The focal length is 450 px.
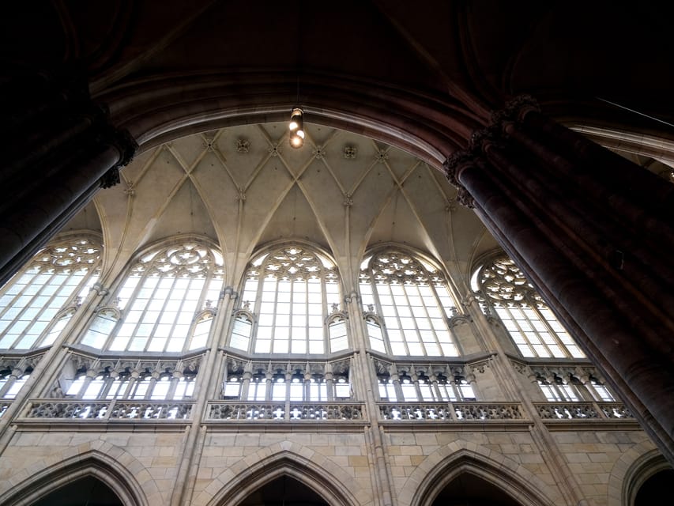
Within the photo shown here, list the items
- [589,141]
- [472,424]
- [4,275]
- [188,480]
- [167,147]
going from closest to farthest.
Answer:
[4,275], [589,141], [188,480], [472,424], [167,147]

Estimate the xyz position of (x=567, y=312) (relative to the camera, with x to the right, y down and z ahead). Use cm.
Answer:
(238, 61, 457)

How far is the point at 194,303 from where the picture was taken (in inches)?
517

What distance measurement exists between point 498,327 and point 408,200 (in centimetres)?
568

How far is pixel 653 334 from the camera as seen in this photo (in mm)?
3641

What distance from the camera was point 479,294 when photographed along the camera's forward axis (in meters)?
13.9

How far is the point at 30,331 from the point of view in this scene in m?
11.2

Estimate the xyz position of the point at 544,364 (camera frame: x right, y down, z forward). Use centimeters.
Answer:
(514, 276, 1104)

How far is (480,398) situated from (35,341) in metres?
10.7

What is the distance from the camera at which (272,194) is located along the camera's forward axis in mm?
15707

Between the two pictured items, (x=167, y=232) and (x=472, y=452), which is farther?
(x=167, y=232)

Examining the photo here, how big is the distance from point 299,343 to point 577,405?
6.62m

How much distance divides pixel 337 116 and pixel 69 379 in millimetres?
8241

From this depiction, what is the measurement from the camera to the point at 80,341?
34.7ft

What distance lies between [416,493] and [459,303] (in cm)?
678

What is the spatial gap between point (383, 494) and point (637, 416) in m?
4.87

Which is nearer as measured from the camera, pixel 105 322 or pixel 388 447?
pixel 388 447

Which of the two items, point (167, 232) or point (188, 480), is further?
point (167, 232)

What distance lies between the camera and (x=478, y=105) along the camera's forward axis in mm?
8166

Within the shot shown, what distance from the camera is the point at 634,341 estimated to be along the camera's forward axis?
12.1 feet

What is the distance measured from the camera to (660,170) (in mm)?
14522

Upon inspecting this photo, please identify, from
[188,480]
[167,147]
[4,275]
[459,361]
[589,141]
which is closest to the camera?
[4,275]

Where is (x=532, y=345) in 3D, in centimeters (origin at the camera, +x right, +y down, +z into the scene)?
(528, 251, 1202)
